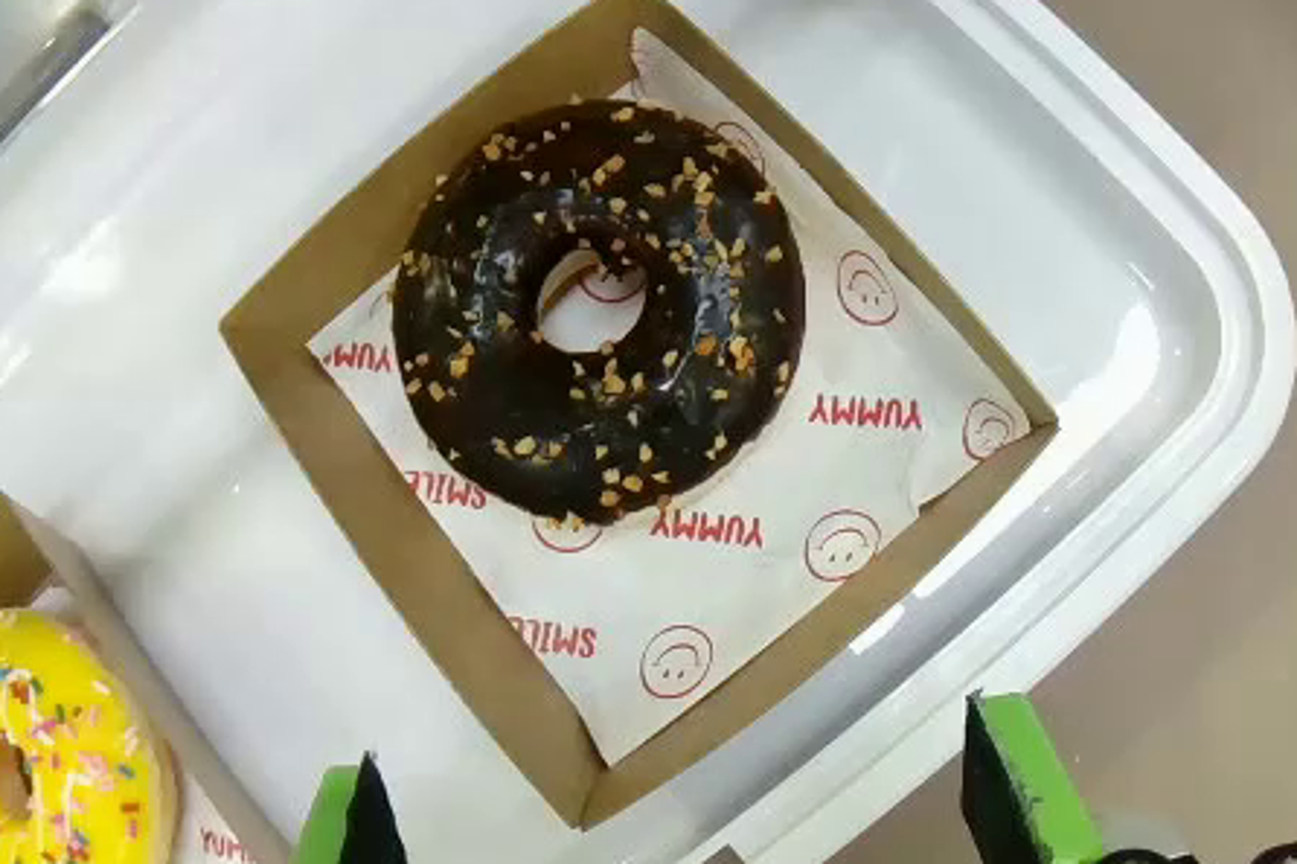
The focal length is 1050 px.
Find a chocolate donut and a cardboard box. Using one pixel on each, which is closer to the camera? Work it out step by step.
Chocolate donut: at (600, 432), depth ≈ 21.4 cm
Cardboard box: at (583, 59), depth ≈ 23.9 cm
Comparison: 21.4 < 23.9
Closer to the camera: chocolate donut
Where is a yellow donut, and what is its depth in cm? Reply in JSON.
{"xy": [39, 772], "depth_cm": 22.4}
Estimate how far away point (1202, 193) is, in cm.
21.2
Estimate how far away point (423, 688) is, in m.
0.246
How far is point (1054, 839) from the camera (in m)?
0.100
